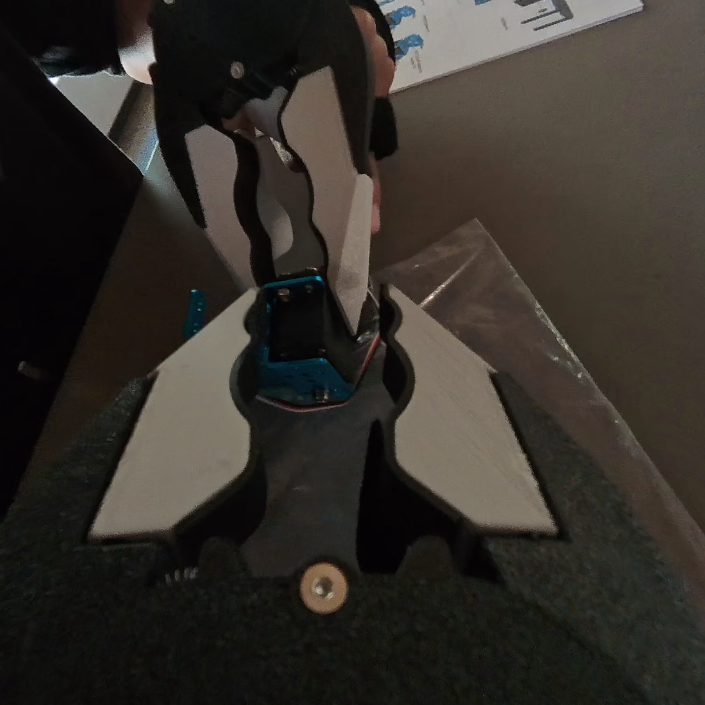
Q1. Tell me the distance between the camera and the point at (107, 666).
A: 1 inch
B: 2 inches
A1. B

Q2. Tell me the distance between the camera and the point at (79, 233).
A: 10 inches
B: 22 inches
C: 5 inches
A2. A

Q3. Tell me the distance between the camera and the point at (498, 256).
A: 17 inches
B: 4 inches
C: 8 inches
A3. C

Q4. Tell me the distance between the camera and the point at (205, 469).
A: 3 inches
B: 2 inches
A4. A

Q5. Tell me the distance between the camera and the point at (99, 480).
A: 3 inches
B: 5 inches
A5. A

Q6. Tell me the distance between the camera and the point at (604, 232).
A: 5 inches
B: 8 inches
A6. B

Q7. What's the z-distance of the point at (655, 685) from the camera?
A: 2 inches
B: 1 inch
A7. A

